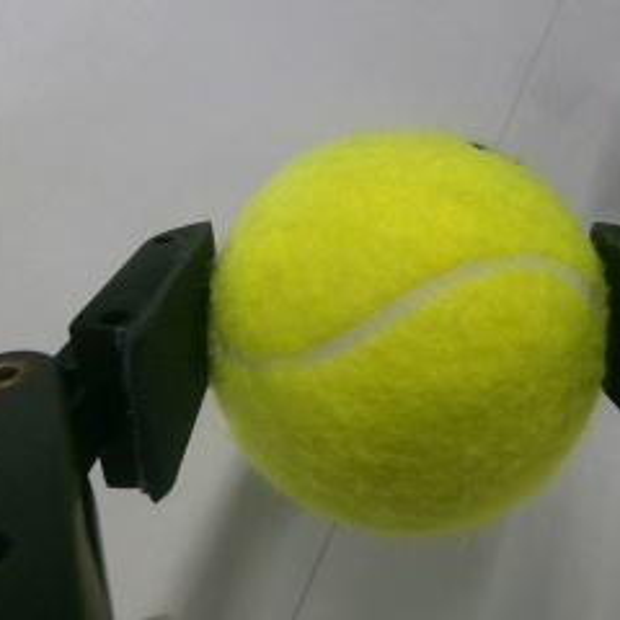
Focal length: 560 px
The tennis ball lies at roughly 6 cm from the camera.
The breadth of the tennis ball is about 5 cm.
